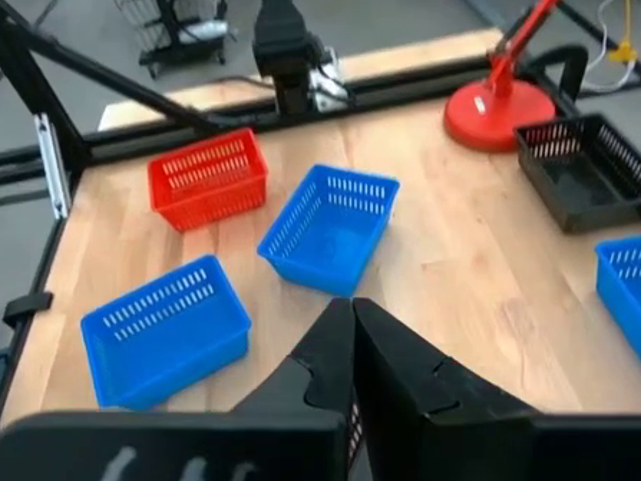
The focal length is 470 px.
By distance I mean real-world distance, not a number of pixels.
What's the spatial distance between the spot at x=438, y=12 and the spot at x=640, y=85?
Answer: around 1.11 metres
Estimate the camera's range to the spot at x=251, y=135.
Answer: around 0.63 metres
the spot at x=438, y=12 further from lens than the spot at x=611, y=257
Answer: yes
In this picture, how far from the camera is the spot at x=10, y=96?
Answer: around 2.64 metres
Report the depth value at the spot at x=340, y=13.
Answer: around 2.72 metres
